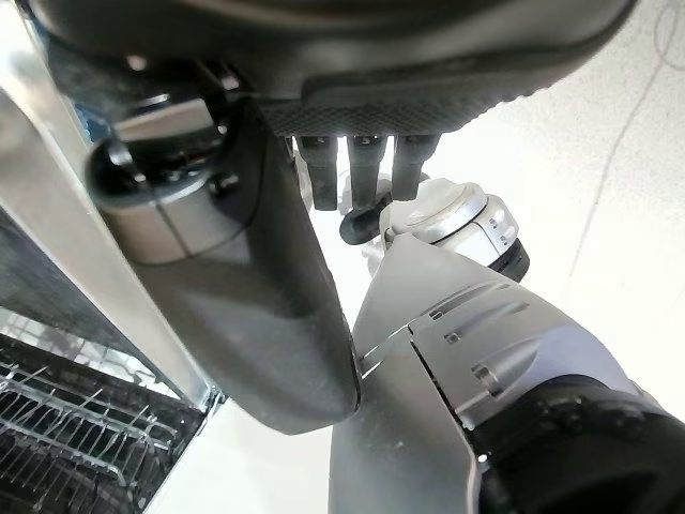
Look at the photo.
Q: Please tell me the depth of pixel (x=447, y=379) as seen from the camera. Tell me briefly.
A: 8.0 cm or so.
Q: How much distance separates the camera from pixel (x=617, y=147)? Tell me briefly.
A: 56.6 cm or so.
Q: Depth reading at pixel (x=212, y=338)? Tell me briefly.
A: Its depth is about 6.2 cm.
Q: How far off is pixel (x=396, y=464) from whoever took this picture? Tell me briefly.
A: Roughly 7.4 cm.
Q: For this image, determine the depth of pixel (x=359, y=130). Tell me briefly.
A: 8.2 cm or so.
